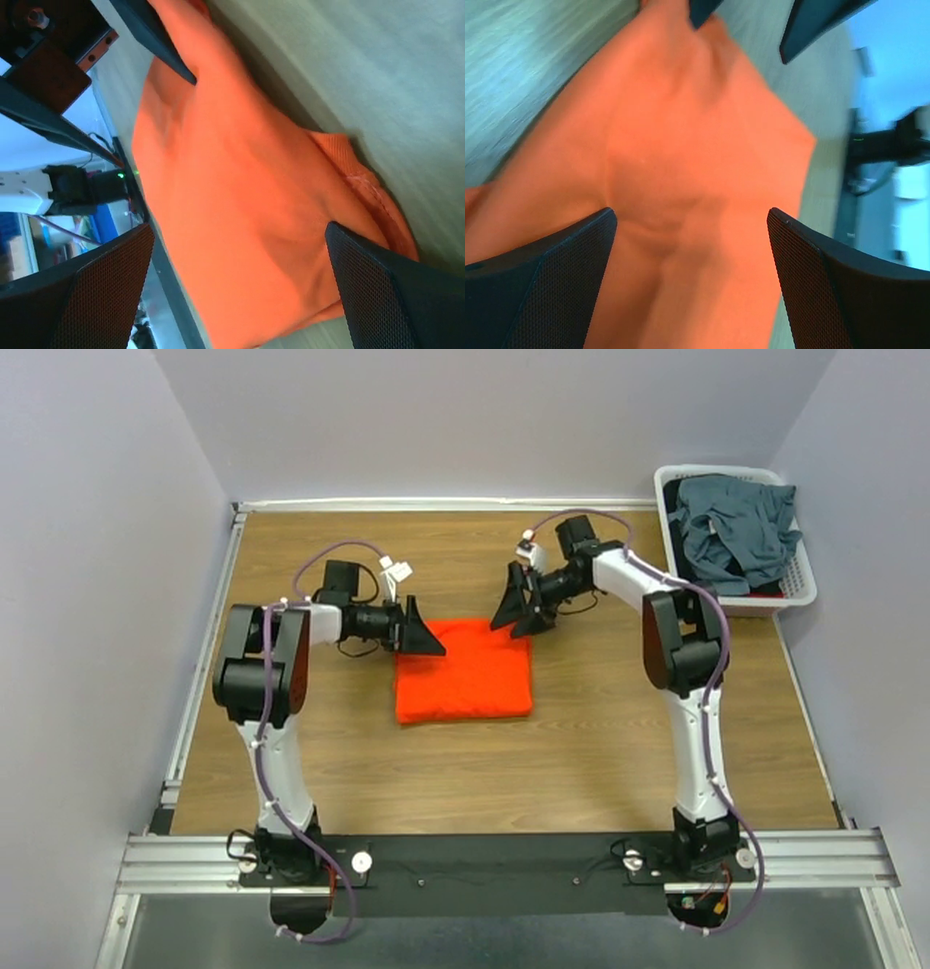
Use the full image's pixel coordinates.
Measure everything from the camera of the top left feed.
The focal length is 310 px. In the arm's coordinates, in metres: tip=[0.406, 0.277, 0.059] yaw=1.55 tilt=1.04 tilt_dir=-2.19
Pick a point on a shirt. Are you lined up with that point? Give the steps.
Shirt: pixel (234, 156)
Going straight down, the gripper lands at: (279, 215)
Offset right in the image: about -0.036 m
Offset up in the image: about 0.025 m
Image right, in the arm's axes = (cos(yaw), sin(yaw)) = (cos(1.55), sin(1.55)) = (0.021, 1.000)
Image up, in the arm's axes = (-sin(yaw), cos(yaw)) = (-1.000, 0.021)
Move = offset right * image right + offset up * image up = -0.036 * (0.021, 1.000) + 0.025 * (-1.000, 0.021) = (-0.026, -0.035) m
Goal = tip + move = (0.406, 0.277) + (-0.026, -0.035) = (0.380, 0.242) m
Length of the move = sqrt((-0.026)^2 + (-0.035)^2) = 0.044 m
Lined up (within 0.02 m)? 0.044 >= 0.02, so no
